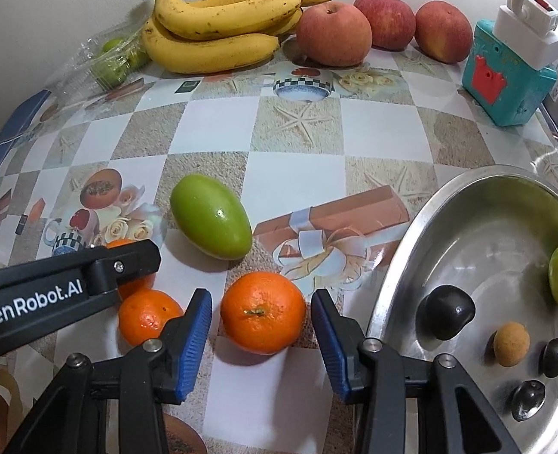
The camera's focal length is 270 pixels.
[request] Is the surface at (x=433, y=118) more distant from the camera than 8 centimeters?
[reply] yes
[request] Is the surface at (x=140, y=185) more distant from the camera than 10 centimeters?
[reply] yes
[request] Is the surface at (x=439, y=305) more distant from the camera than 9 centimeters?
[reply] yes
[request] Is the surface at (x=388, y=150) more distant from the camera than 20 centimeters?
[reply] no
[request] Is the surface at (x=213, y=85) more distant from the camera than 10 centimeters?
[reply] yes
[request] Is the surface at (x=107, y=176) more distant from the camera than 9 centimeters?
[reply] yes
